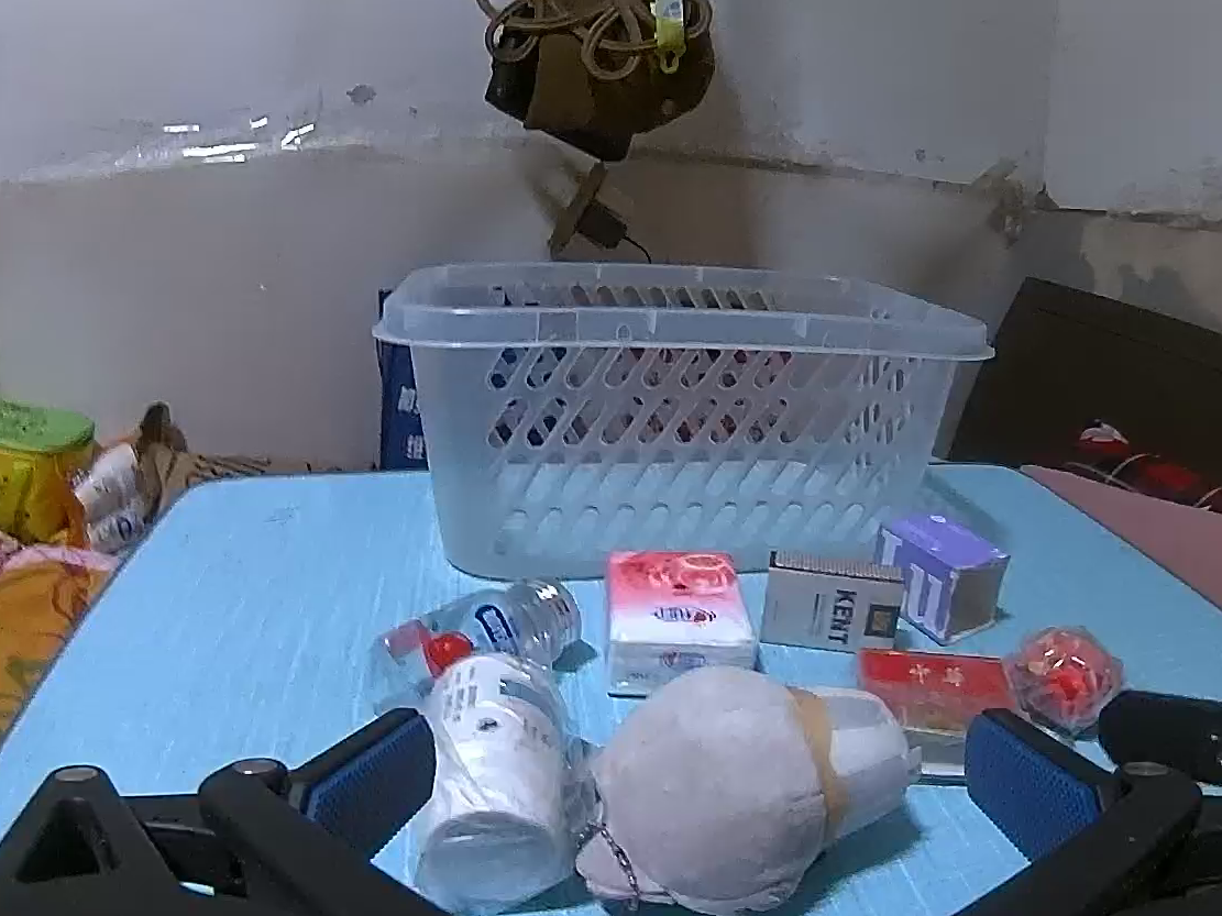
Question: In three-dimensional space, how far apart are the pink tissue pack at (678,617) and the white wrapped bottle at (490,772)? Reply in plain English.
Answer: Straight-line distance, the pink tissue pack at (678,617) to the white wrapped bottle at (490,772): 11.9 cm.

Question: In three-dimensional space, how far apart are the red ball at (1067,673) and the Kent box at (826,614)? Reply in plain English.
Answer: Straight-line distance, the red ball at (1067,673) to the Kent box at (826,614): 10.3 cm.

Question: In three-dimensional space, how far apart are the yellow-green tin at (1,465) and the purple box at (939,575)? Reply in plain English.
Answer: Straight-line distance, the yellow-green tin at (1,465) to the purple box at (939,575): 111.9 cm.

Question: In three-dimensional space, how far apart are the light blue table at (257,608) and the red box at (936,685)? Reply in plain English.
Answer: Straight-line distance, the light blue table at (257,608) to the red box at (936,685): 29.1 cm.

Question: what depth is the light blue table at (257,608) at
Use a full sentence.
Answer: From the lens, the light blue table at (257,608) is about 33.6 cm away.

